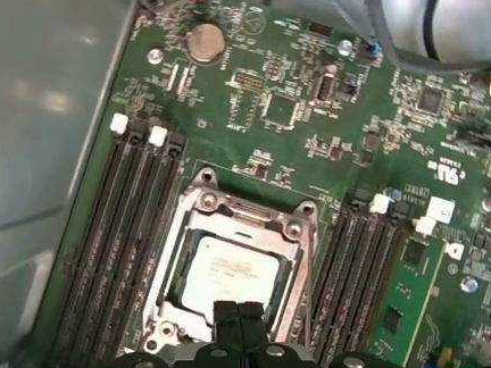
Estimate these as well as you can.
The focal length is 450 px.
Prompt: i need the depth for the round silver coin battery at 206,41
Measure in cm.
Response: about 23.5 centimeters

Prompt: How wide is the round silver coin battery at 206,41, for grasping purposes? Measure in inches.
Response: about 0.8 inches

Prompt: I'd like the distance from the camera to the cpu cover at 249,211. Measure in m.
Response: about 0.232 meters

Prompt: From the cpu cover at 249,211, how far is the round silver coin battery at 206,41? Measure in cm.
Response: about 9.1 centimeters

